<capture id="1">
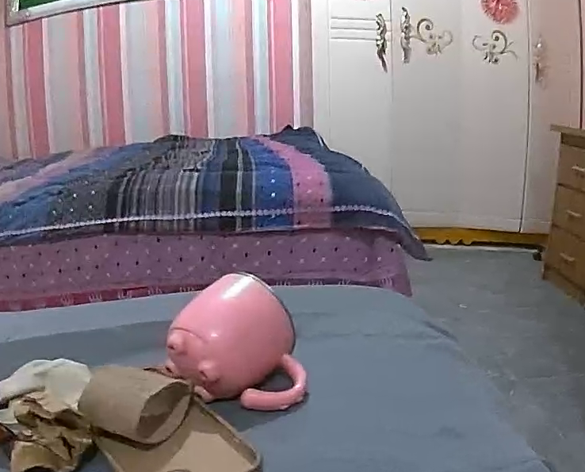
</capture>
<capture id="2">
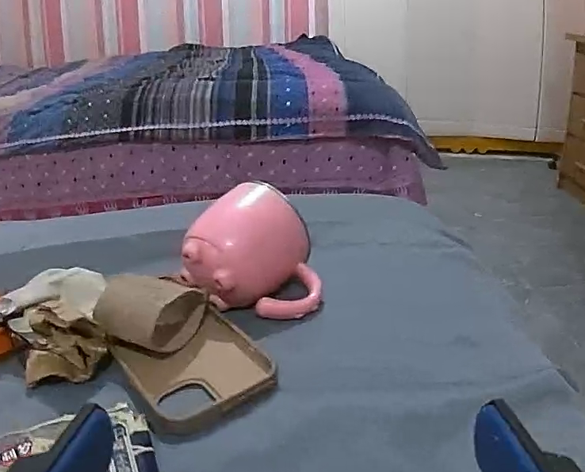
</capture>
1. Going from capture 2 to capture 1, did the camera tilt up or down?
Up
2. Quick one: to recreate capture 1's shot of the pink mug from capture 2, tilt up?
Yes
